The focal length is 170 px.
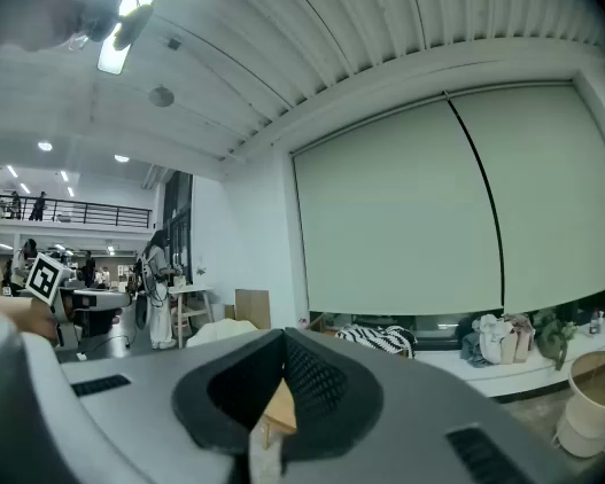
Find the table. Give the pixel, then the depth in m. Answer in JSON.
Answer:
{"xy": [280, 408], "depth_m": 0.758}

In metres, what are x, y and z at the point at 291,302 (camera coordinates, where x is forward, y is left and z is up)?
(1.697, 0.111, -0.609)

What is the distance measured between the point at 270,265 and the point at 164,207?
19.571 feet

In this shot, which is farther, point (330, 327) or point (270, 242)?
point (330, 327)

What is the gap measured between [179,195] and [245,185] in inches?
141.42

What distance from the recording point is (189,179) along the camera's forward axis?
3868 millimetres

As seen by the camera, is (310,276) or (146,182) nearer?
(310,276)

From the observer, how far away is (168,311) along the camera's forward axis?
1.779 metres

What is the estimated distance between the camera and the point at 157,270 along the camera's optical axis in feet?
5.814

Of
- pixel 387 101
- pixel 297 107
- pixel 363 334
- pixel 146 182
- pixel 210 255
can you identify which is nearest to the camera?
pixel 363 334

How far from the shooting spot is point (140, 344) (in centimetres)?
157.8

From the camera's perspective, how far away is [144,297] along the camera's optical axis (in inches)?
64.19

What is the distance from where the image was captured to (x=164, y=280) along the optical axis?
1.856 meters

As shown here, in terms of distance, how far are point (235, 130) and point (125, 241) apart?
21.326ft

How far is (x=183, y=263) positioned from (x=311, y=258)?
3731 millimetres

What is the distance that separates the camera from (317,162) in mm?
1848

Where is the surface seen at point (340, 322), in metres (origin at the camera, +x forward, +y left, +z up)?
(2.188, -0.518, -1.077)

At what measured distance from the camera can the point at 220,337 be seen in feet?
5.766
